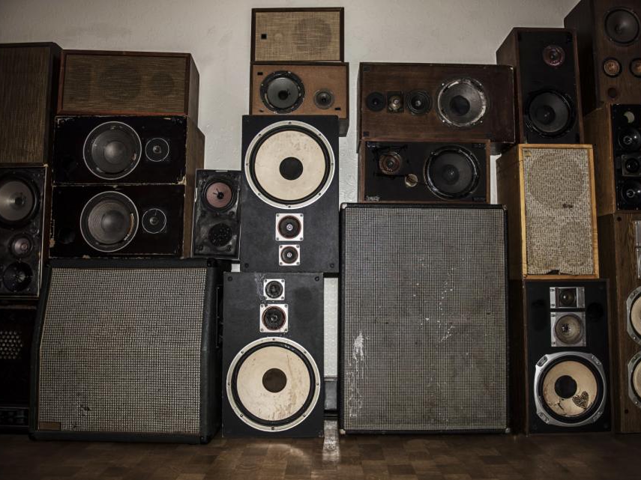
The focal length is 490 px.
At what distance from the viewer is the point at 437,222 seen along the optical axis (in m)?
2.25

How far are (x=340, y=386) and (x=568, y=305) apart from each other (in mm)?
1119

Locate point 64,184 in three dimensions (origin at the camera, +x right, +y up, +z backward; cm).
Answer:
(-125, 27, -241)

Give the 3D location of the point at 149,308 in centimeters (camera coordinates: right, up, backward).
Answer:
(-75, -30, -217)

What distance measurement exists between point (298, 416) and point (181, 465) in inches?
20.6

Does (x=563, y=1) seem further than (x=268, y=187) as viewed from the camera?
Yes

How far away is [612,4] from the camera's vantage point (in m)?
2.58

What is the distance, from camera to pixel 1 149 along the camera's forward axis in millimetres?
2469

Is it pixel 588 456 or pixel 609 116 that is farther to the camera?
pixel 609 116

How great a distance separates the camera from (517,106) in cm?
250

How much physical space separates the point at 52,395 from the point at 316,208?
4.67 feet

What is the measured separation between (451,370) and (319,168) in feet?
3.62

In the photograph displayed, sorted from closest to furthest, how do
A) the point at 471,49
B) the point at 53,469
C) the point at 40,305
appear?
1. the point at 53,469
2. the point at 40,305
3. the point at 471,49

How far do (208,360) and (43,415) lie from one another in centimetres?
76

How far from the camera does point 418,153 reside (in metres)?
2.42

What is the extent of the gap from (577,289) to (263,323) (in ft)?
4.78

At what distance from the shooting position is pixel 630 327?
7.59 feet

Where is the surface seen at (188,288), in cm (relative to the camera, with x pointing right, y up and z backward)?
(-59, -22, -219)

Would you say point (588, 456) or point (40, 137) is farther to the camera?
point (40, 137)

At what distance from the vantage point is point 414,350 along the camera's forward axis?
2.19m

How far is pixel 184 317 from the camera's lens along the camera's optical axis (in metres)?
2.15

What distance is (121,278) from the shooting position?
2230 mm

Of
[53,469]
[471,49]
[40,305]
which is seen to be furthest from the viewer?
[471,49]
